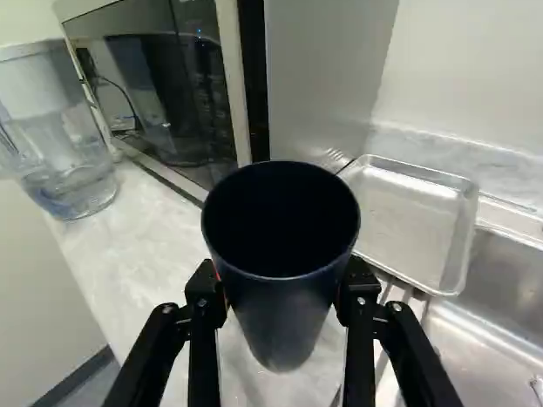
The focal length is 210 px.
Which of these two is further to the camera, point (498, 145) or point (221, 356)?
point (498, 145)

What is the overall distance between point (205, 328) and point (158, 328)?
25 millimetres

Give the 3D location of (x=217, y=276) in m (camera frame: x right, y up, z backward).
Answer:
(-0.033, -0.045, -0.126)

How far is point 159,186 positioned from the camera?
46.2cm

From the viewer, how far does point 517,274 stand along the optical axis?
12.63 inches

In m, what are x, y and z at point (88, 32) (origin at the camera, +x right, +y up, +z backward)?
(-0.290, 0.271, -0.337)

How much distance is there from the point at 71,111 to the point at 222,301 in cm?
39.6

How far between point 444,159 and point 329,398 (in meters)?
0.49

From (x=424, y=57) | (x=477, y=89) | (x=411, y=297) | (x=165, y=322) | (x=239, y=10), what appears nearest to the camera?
(x=165, y=322)

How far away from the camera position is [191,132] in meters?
0.28

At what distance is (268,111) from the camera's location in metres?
0.21

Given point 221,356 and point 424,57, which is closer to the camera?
point 221,356

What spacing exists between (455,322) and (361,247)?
30.5 cm

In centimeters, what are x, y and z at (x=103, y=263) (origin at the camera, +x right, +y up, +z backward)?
(-24.3, -8.8, -30.5)

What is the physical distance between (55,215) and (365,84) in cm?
60.0

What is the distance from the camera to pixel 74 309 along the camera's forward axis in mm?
690

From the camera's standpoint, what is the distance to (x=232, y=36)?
6.46 inches

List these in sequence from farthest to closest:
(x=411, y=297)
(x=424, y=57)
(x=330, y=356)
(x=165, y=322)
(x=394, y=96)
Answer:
(x=394, y=96), (x=424, y=57), (x=411, y=297), (x=330, y=356), (x=165, y=322)

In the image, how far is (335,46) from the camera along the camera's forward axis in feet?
0.84

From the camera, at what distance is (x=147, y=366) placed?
0.296ft

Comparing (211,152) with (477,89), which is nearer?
(211,152)

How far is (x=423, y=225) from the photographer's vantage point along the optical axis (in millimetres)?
335

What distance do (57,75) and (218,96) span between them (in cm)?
27.6
